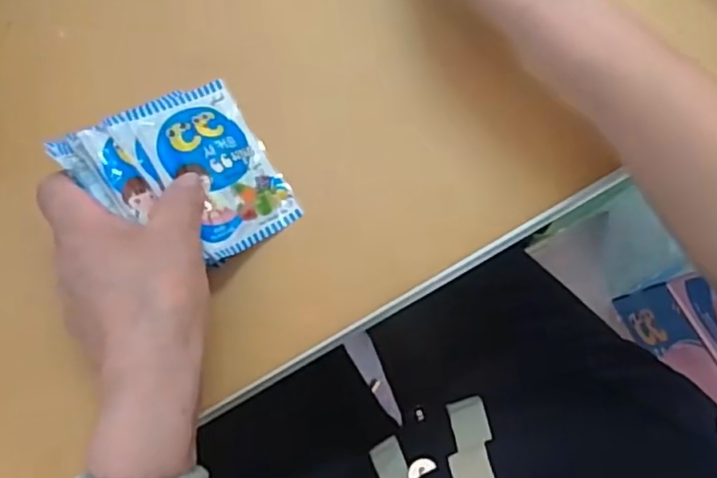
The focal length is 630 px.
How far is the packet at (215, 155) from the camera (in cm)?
38.5
